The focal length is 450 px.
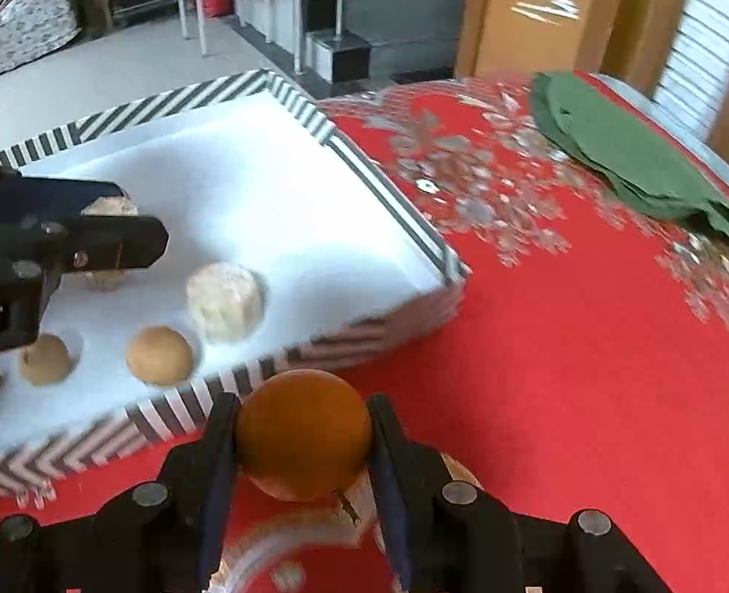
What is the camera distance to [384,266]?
0.235 metres

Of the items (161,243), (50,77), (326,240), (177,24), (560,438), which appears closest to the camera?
(161,243)

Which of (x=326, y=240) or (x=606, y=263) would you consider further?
(x=606, y=263)

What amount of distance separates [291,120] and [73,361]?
8.13 inches

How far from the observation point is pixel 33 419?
15.8 cm

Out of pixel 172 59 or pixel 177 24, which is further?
pixel 177 24

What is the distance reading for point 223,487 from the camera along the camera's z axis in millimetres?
87

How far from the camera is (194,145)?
0.286m

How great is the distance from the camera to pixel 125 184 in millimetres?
257

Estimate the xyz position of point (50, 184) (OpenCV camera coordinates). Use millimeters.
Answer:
(-110, -40, 130)

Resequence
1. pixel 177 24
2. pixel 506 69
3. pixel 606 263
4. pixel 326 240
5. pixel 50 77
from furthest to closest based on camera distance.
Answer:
pixel 177 24 > pixel 50 77 > pixel 506 69 > pixel 606 263 > pixel 326 240

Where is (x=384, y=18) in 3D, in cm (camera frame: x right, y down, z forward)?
(14.9, -139.3, 199.3)

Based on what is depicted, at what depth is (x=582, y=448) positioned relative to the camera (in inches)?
7.40

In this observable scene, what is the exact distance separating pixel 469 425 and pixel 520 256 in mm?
113

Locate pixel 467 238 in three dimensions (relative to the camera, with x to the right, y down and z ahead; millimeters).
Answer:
(61, -33, 262)

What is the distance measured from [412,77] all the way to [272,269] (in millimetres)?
2184

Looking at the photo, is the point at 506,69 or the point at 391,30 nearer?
the point at 506,69

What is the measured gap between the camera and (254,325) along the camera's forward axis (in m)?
0.202

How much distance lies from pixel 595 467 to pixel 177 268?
0.756 ft

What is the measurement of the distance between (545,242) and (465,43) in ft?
3.456

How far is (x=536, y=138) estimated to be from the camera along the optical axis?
347 millimetres

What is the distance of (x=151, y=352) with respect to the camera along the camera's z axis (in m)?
0.164

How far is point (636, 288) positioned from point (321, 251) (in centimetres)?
20.0
